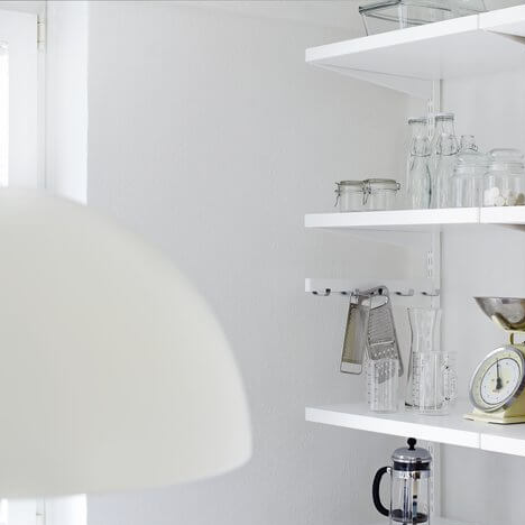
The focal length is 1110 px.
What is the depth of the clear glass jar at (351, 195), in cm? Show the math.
Edges: (349, 180), (349, 211)
Actual size ≈ 7.6 cm
Apparent size = 211 - 180 = 31 px
Distance = focal length · actual size / apparent size = 1110 · 7.6 / 31 = 272.1 cm
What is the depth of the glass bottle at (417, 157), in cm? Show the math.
Edges: (419, 117), (419, 209)
Actual size ≈ 20.8 cm
Apparent size = 209 - 117 = 92 px
Distance = focal length · actual size / apparent size = 1110 · 20.8 / 92 = 251.0 cm
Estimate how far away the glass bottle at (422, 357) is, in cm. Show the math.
Edges: (426, 307), (424, 408)
Actual size ≈ 23.7 cm
Apparent size = √((426 - 424)² + (408 - 307)²) = 101 px
Distance = focal length · actual size / apparent size = 1110 · 23.7 / 101 = 260.5 cm
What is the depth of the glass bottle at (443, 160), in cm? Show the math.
Edges: (445, 113), (443, 207)
Actual size ≈ 21.3 cm
Apparent size = √((445 - 443)² + (207 - 113)²) = 94 px
Distance = focal length · actual size / apparent size = 1110 · 21.3 / 94 = 251.5 cm
